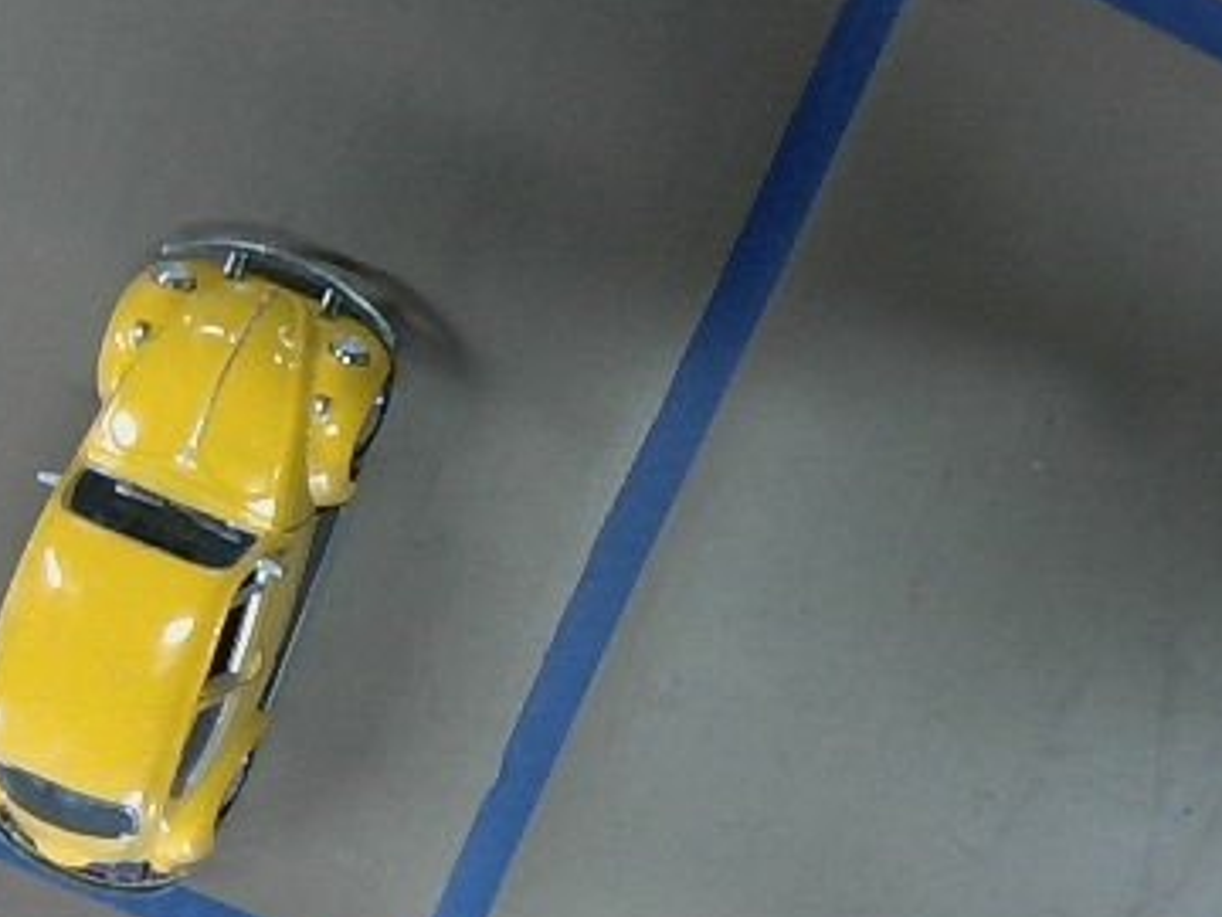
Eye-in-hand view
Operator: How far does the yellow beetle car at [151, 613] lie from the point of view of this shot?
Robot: 10.4 in
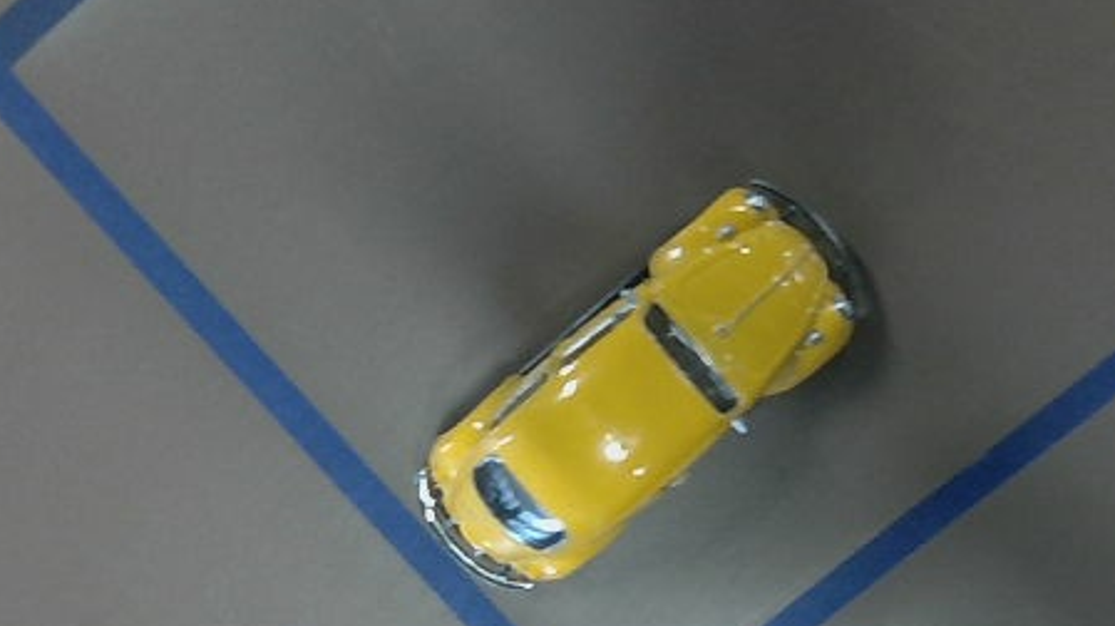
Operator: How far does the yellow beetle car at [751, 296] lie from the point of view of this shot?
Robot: 10.8 in
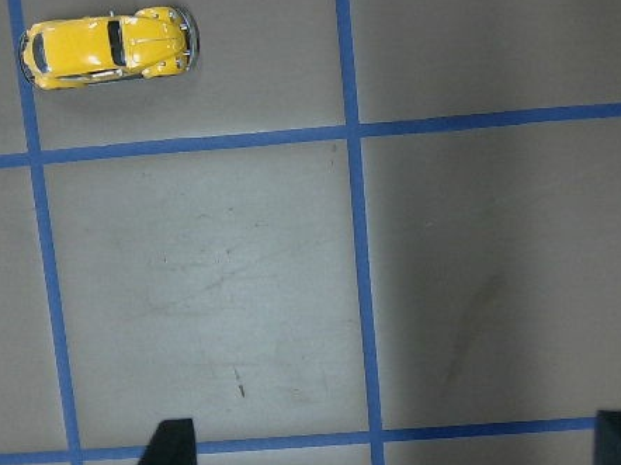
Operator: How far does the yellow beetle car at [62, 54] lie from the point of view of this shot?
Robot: 17.5 in
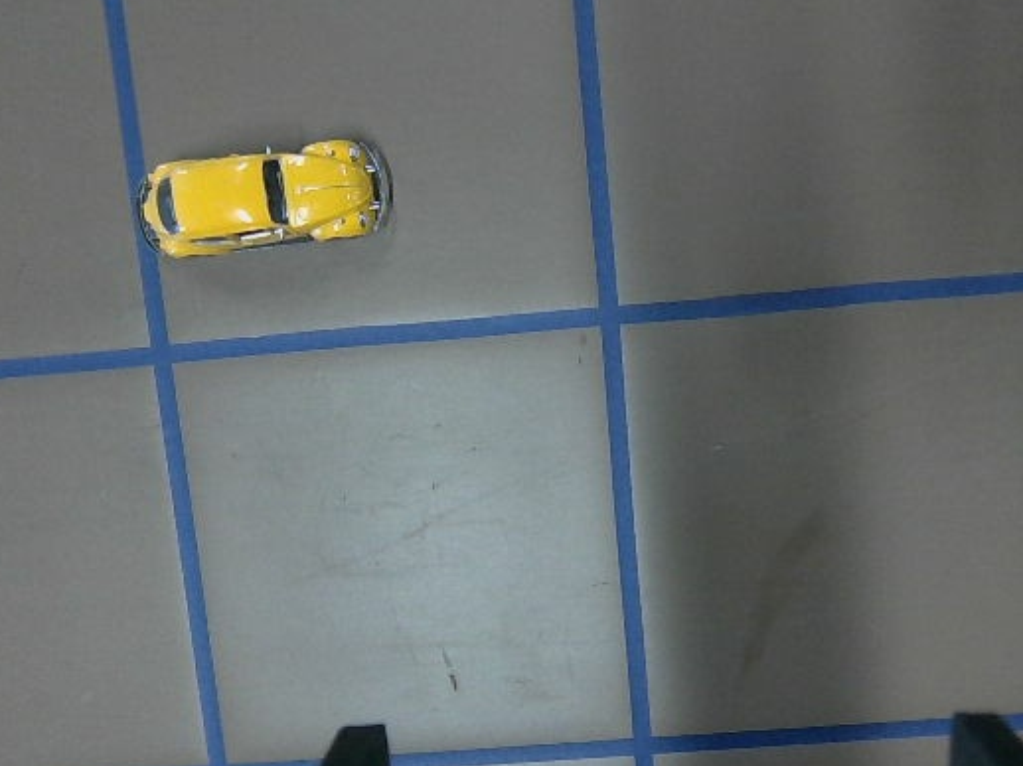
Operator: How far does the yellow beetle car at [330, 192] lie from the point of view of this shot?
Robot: 17.7 in
